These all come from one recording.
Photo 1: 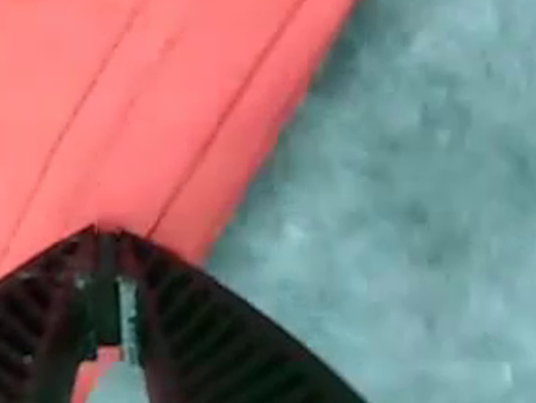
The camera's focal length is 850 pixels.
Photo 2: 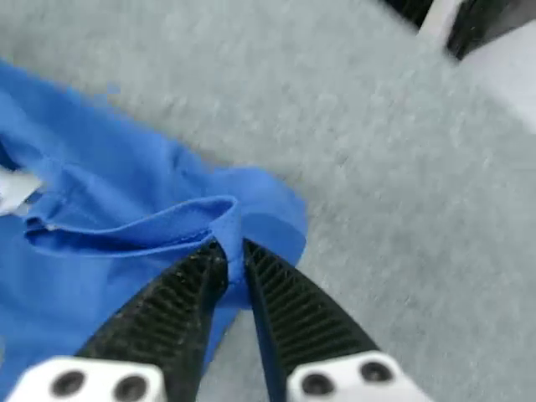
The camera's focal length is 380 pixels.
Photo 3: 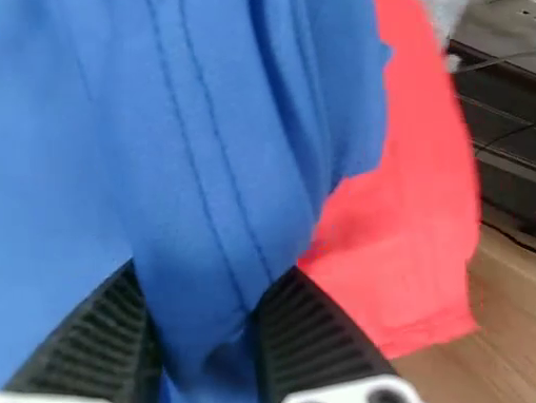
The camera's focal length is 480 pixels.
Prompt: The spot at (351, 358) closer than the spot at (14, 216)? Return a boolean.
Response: True

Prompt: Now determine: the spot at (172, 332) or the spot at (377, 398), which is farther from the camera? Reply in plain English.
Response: The more distant is the spot at (172, 332).

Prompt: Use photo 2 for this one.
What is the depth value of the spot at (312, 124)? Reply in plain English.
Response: Approximately 320 mm.

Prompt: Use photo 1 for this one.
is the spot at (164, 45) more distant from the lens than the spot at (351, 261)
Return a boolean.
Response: False

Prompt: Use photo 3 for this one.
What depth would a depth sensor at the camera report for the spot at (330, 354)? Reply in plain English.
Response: Roughly 92 mm from the viewpoint.

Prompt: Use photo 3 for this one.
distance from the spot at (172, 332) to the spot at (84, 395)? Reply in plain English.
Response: Just about 33 mm.

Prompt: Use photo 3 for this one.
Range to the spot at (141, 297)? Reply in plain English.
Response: The spot at (141, 297) sits about 108 mm away.

